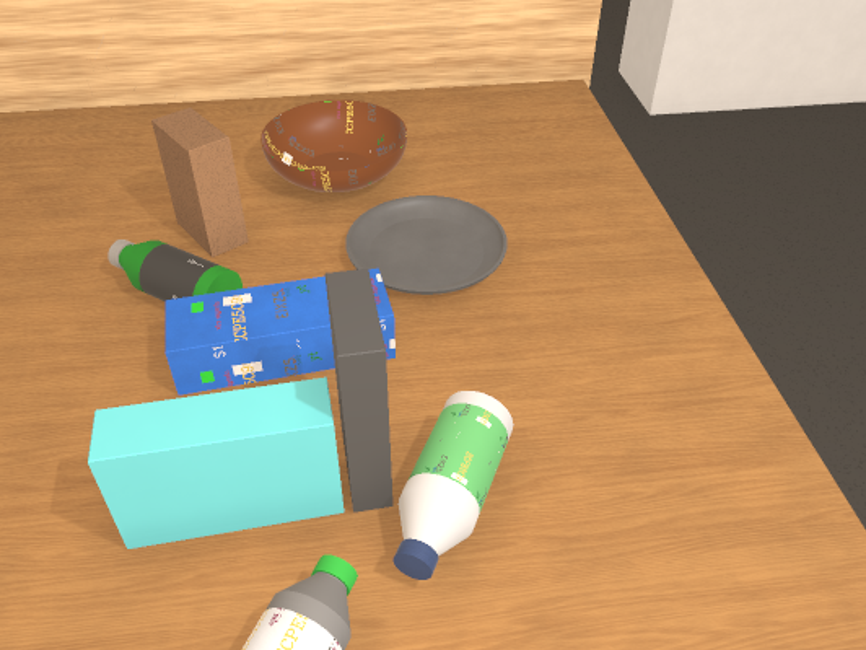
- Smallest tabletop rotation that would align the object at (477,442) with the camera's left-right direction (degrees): 69 degrees
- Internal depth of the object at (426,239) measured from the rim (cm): 1.6 cm
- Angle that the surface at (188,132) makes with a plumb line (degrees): 90 degrees
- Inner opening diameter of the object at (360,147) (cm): 17.6 cm
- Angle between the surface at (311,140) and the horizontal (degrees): 37 degrees
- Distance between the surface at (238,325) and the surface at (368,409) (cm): 21.4 cm
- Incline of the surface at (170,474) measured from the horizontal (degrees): 90 degrees
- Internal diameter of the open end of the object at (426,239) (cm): 17.1 cm
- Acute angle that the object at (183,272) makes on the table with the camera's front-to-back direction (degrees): 60 degrees
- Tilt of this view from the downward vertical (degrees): 48 degrees
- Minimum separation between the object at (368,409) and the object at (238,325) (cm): 7.5 cm
